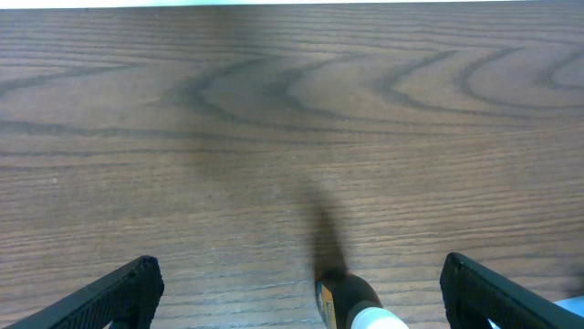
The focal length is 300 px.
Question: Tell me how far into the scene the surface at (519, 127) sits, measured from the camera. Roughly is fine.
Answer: 13 inches

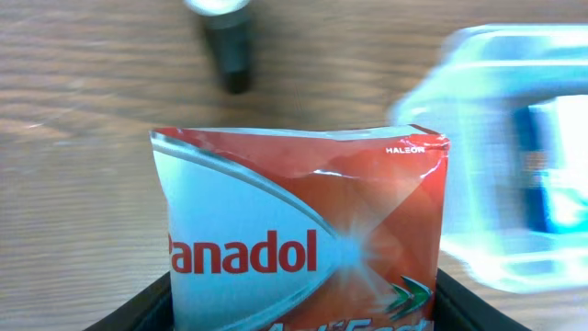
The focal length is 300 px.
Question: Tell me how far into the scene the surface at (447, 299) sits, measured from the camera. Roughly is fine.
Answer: 3 inches

